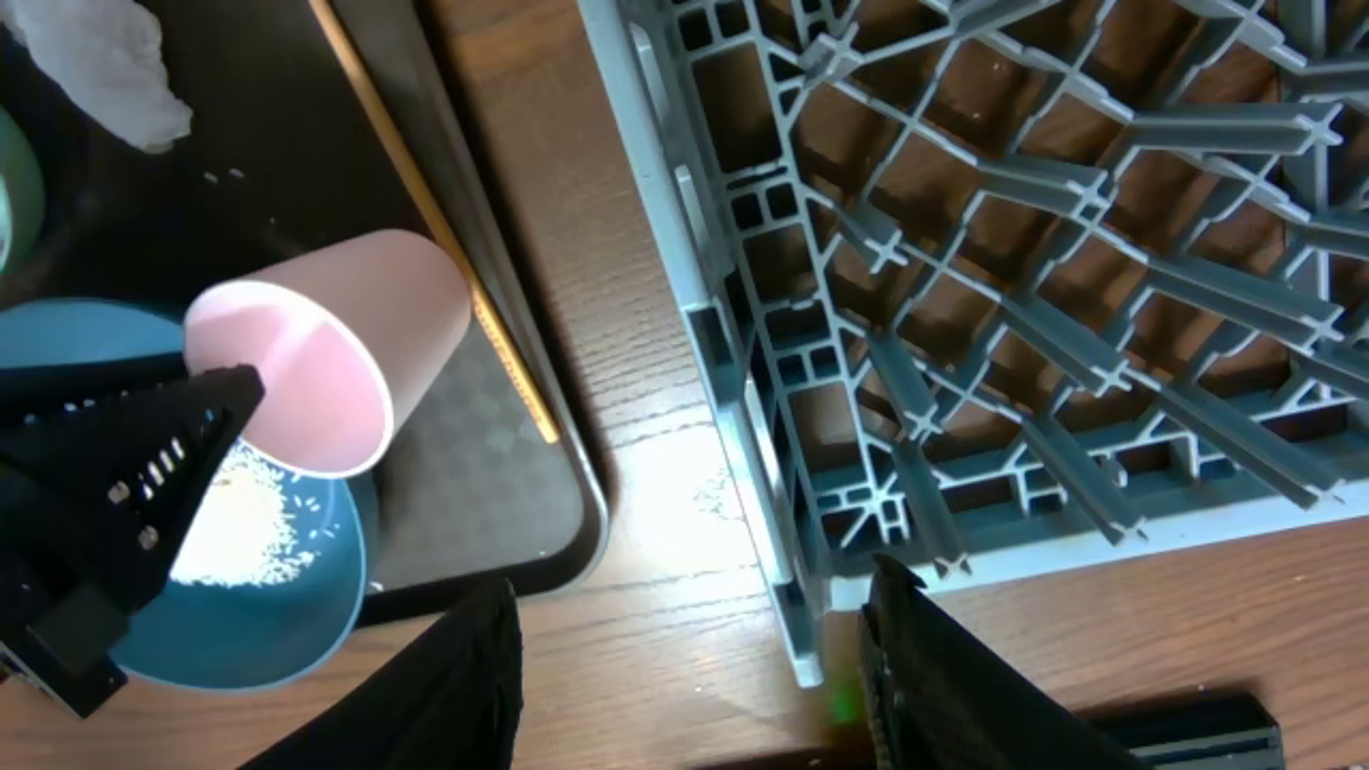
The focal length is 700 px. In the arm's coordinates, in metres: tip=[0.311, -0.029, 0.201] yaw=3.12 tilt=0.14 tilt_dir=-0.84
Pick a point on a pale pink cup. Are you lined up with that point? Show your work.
Pale pink cup: at (345, 319)
Spot straight below the gripper: (717, 376)
Gap right in the picture ~ -0.121 m
Gap up in the picture ~ 0.009 m
Picture right, in the arm's axes = (cos(yaw), sin(yaw)) = (cos(3.12), sin(3.12)) = (-1.000, 0.022)
Picture up, in the arm's axes = (-sin(yaw), cos(yaw)) = (-0.022, -1.000)
Move = gap right * picture right + gap up * picture up = -0.121 * (-1.000, 0.022) + 0.009 * (-0.022, -1.000) = (0.121, -0.012) m
New position = tip + move = (0.311, -0.029) + (0.121, -0.012) = (0.432, -0.041) m
Distance to move = sqrt(0.121**2 + (-0.012)**2) = 0.122 m
Lined up (within 0.02 m)? 0.122 >= 0.02, so no
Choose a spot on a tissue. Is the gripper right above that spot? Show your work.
Tissue: at (93, 39)
Spot straight below the gripper: (717, 376)
Gap right in the picture ~ -0.255 m
Gap up in the picture ~ 0.103 m
Picture right, in the arm's axes = (cos(yaw), sin(yaw)) = (cos(3.12), sin(3.12)) = (-1.000, 0.022)
Picture up, in the arm's axes = (-sin(yaw), cos(yaw)) = (-0.022, -1.000)
Move = gap right * picture right + gap up * picture up = -0.255 * (-1.000, 0.022) + 0.103 * (-0.022, -1.000) = (0.253, -0.109) m
New position = tip + move = (0.311, -0.029) + (0.253, -0.109) = (0.564, -0.138) m
Distance to move = sqrt(0.253**2 + (-0.109)**2) = 0.275 m
Lined up (within 0.02 m)? 0.275 >= 0.02, so no
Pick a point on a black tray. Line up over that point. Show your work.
Black tray: at (163, 225)
Spot straight below the gripper: (717, 376)
Gap right in the picture ~ -0.254 m
Gap up in the picture ~ 0.029 m
Picture right, in the arm's axes = (cos(yaw), sin(yaw)) = (cos(3.12), sin(3.12)) = (-1.000, 0.022)
Picture up, in the arm's axes = (-sin(yaw), cos(yaw)) = (-0.022, -1.000)
Move = gap right * picture right + gap up * picture up = -0.254 * (-1.000, 0.022) + 0.029 * (-0.022, -1.000) = (0.253, -0.035) m
New position = tip + move = (0.311, -0.029) + (0.253, -0.035) = (0.564, -0.064) m
Distance to move = sqrt(0.253**2 + (-0.035)**2) = 0.255 m
Lined up before moving (within 0.02 m)? 0.255 >= 0.02, so no
